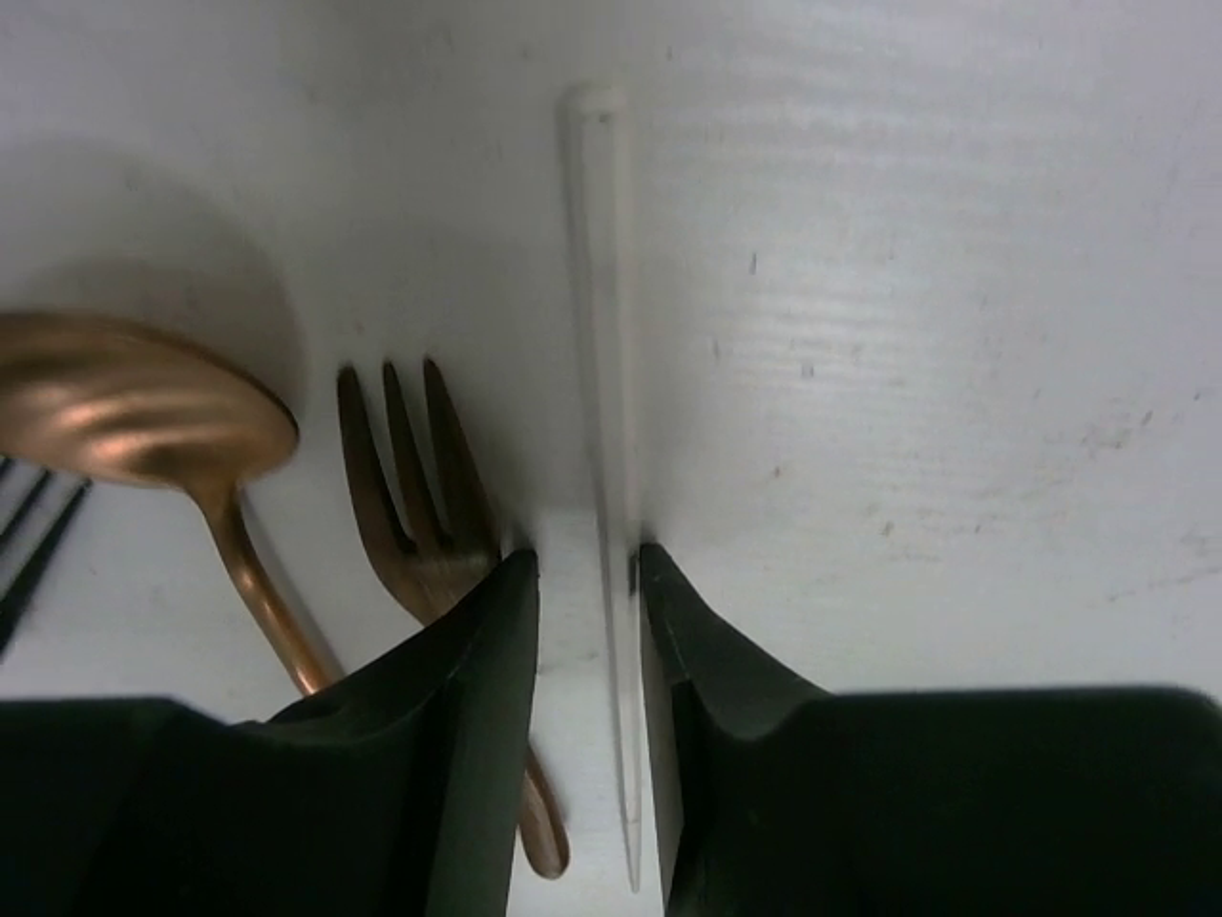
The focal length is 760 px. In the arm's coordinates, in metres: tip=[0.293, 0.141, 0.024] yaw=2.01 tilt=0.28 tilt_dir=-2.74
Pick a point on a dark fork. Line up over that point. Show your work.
Dark fork: pixel (14, 602)
Going straight down, the gripper lands at: (588, 557)
Offset right in the image ≈ -0.108 m
Offset up in the image ≈ 0.001 m
Image right, in the arm's axes = (cos(yaw), sin(yaw)) = (cos(2.01), sin(2.01)) = (-0.425, 0.905)
Image up, in the arm's axes = (-sin(yaw), cos(yaw)) = (-0.905, -0.425)
Move = offset right × image right + offset up × image up = -0.108 × (-0.425, 0.905) + 0.001 × (-0.905, -0.425) = (0.045, -0.098) m
New position = tip + move = (0.293, 0.141) + (0.045, -0.098) = (0.338, 0.043) m
Distance to move = √(0.045² + (-0.098)²) = 0.108 m
Lined up to begin with (within 0.02 m)? 0.108 ≥ 0.02, so no
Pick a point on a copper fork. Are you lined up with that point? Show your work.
Copper fork: pixel (426, 568)
Going straight down, the gripper lands at: (588, 557)
Offset right in the image ≈ -0.030 m
Offset up in the image ≈ 0.004 m
Image right, in the arm's axes = (cos(yaw), sin(yaw)) = (cos(2.01), sin(2.01)) = (-0.425, 0.905)
Image up, in the arm's axes = (-sin(yaw), cos(yaw)) = (-0.905, -0.425)
Move = offset right × image right + offset up × image up = -0.030 × (-0.425, 0.905) + 0.004 × (-0.905, -0.425) = (0.009, -0.029) m
New position = tip + move = (0.293, 0.141) + (0.009, -0.029) = (0.302, 0.112) m
Distance to move = √(0.009² + (-0.029)²) = 0.030 m
Lined up (within 0.02 m)? 0.030 ≥ 0.02, so no
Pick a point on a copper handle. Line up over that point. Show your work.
Copper handle: pixel (312, 673)
Going straight down, the gripper lands at: (588, 557)
Offset right in the image ≈ -0.060 m
Offset up in the image ≈ -0.027 m
Image right, in the arm's axes = (cos(yaw), sin(yaw)) = (cos(2.01), sin(2.01)) = (-0.425, 0.905)
Image up, in the arm's axes = (-sin(yaw), cos(yaw)) = (-0.905, -0.425)
Move = offset right × image right + offset up × image up = -0.060 × (-0.425, 0.905) + (-0.027) × (-0.905, -0.425) = (0.050, -0.043) m
New position = tip + move = (0.293, 0.141) + (0.050, -0.043) = (0.343, 0.098) m
Distance to move = √(0.050² + (-0.043)²) = 0.066 m
Lined up to begin with (within 0.02 m)? 0.066 ≥ 0.02, so no
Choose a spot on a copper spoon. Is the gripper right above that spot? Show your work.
Copper spoon: pixel (107, 400)
Going straight down, the gripper lands at: (588, 557)
Offset right in the image ≈ -0.067 m
Offset up in the image ≈ 0.049 m
Image right, in the arm's axes = (cos(yaw), sin(yaw)) = (cos(2.01), sin(2.01)) = (-0.425, 0.905)
Image up, in the arm's axes = (-sin(yaw), cos(yaw)) = (-0.905, -0.425)
Move = offset right × image right + offset up × image up = -0.067 × (-0.425, 0.905) + 0.049 × (-0.905, -0.425) = (-0.016, -0.081) m
New position = tip + move = (0.293, 0.141) + (-0.016, -0.081) = (0.277, 0.060) m
Distance to move = √((-0.016)² + (-0.081)²) = 0.083 m
Lined up (within 0.02 m)? 0.083 ≥ 0.02, so no
